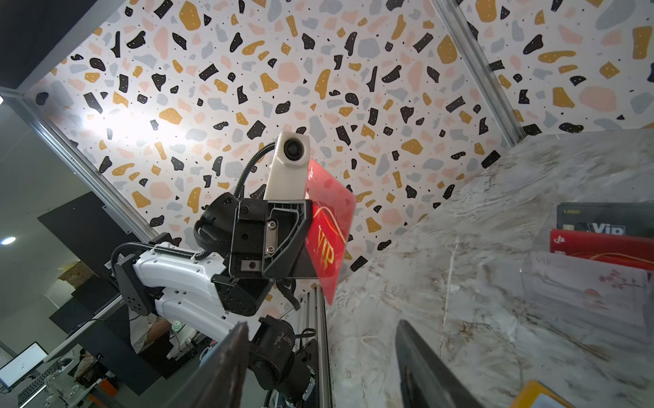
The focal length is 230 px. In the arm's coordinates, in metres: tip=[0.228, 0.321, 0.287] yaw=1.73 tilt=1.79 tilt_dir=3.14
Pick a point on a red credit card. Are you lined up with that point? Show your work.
Red credit card: pixel (593, 250)
Where the gripper would land if it went straight down: below the image
Offset right in the image: about 0.236 m
Offset up in the image: about 0.161 m
Image right, in the arm's axes = (cos(yaw), sin(yaw)) = (cos(1.73), sin(1.73)) = (-0.159, 0.987)
Image up, in the arm's axes = (-sin(yaw), cos(yaw)) = (-0.987, -0.159)
Move = offset right * image right + offset up * image up = 0.236 * (-0.159, 0.987) + 0.161 * (-0.987, -0.159) = (-0.196, 0.207) m
Goal = tip + move = (0.228, 0.321) + (-0.196, 0.207) = (0.032, 0.528) m
Distance to move = sqrt((-0.196)^2 + 0.207^2) = 0.285 m
Lined up (within 0.02 m)? 0.285 >= 0.02, so no
